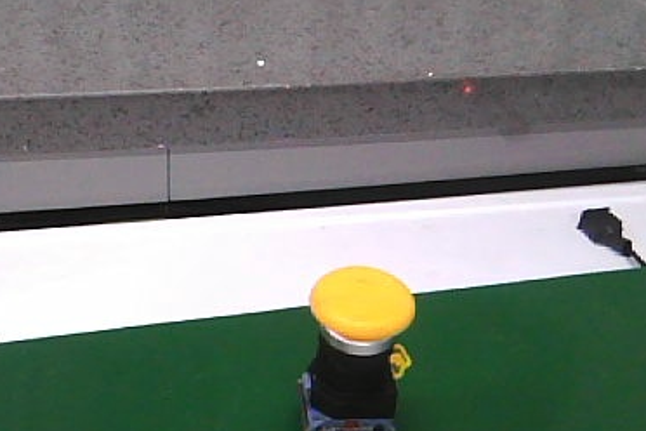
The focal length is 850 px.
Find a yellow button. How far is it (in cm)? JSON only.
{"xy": [363, 303], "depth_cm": 30.4}
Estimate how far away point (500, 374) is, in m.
0.383
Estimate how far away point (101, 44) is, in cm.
55.8
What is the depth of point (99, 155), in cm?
54.6
